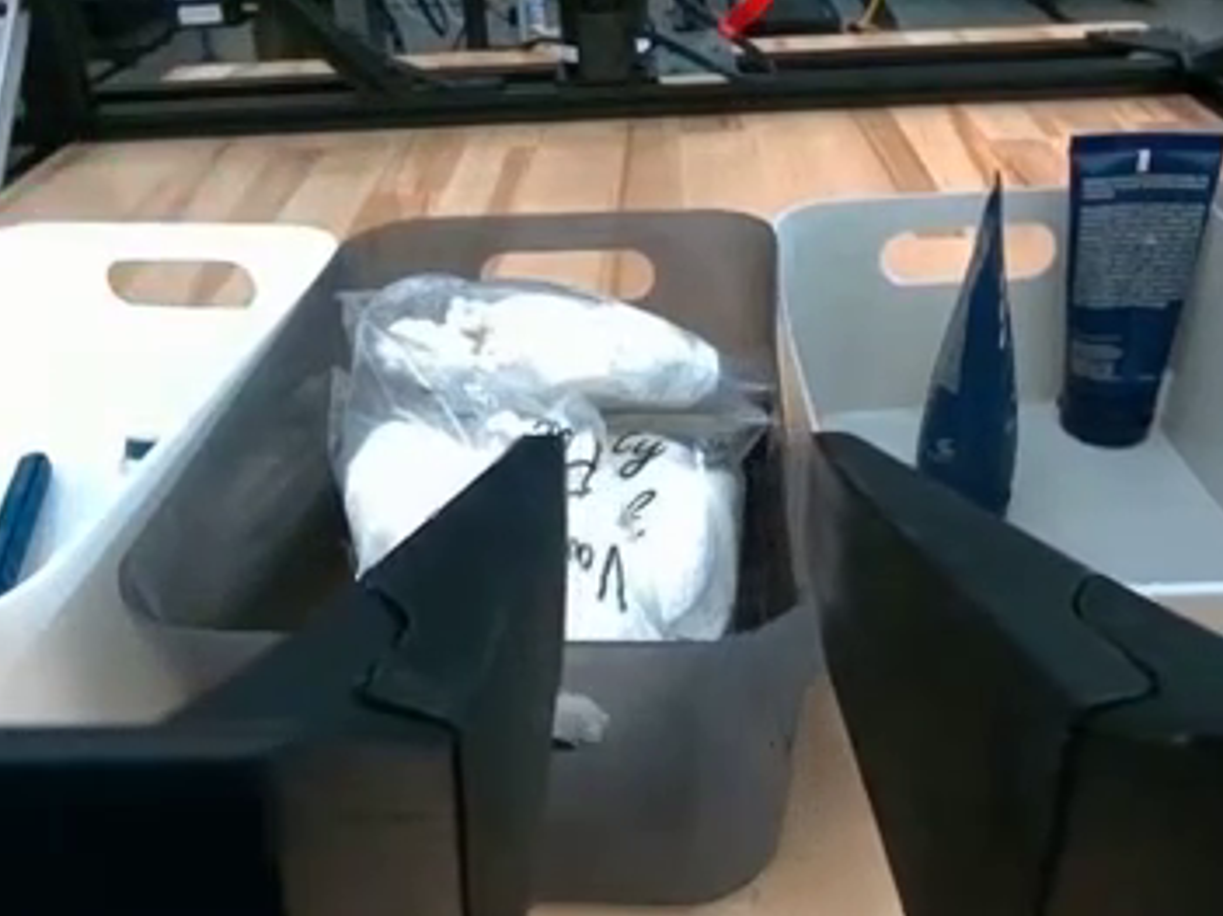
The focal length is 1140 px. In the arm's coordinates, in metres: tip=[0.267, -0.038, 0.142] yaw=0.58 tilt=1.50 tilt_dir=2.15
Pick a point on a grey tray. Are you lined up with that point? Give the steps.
Grey tray: at (695, 259)
Where the gripper would land if it went straight down: below the picture
Gap right in the picture ~ 0.014 m
Gap up in the picture ~ 0.242 m
Picture right, in the arm's axes = (cos(yaw), sin(yaw)) = (cos(0.58), sin(0.58)) = (0.836, 0.548)
Picture up, in the arm's axes = (-sin(yaw), cos(yaw)) = (-0.548, 0.836)
Move = gap right * picture right + gap up * picture up = 0.014 * (0.836, 0.548) + 0.242 * (-0.548, 0.836) = (-0.121, 0.210) m
Target = tip + move = (0.267, -0.038) + (-0.121, 0.210) = (0.146, 0.172) m
Distance to move = sqrt((-0.121)**2 + 0.210**2) = 0.242 m
Lined up (within 0.02 m)? 0.242 >= 0.02, so no
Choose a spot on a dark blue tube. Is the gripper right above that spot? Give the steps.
Dark blue tube: at (1134, 276)
Where the gripper would land if it went straight down: below the picture
Gap right in the picture ~ 0.147 m
Gap up in the picture ~ 0.229 m
Picture right, in the arm's axes = (cos(yaw), sin(yaw)) = (cos(0.58), sin(0.58)) = (0.836, 0.548)
Picture up, in the arm's axes = (-sin(yaw), cos(yaw)) = (-0.548, 0.836)
Move = gap right * picture right + gap up * picture up = 0.147 * (0.836, 0.548) + 0.229 * (-0.548, 0.836) = (-0.003, 0.272) m
Target = tip + move = (0.267, -0.038) + (-0.003, 0.272) = (0.264, 0.234) m
Distance to move = sqrt((-0.003)**2 + 0.272**2) = 0.272 m
Lined up (within 0.02 m)? 0.272 >= 0.02, so no
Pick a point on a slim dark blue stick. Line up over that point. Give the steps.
Slim dark blue stick: at (12, 524)
Where the gripper would land if it went straight down: below the picture
Gap right in the picture ~ -0.204 m
Gap up in the picture ~ 0.199 m
Picture right, in the arm's axes = (cos(yaw), sin(yaw)) = (cos(0.58), sin(0.58)) = (0.836, 0.548)
Picture up, in the arm's axes = (-sin(yaw), cos(yaw)) = (-0.548, 0.836)
Move = gap right * picture right + gap up * picture up = -0.204 * (0.836, 0.548) + 0.199 * (-0.548, 0.836) = (-0.280, 0.055) m
Target = tip + move = (0.267, -0.038) + (-0.280, 0.055) = (-0.013, 0.017) m
Distance to move = sqrt((-0.280)**2 + 0.055**2) = 0.285 m
Lined up already (within 0.02 m)? 0.285 >= 0.02, so no
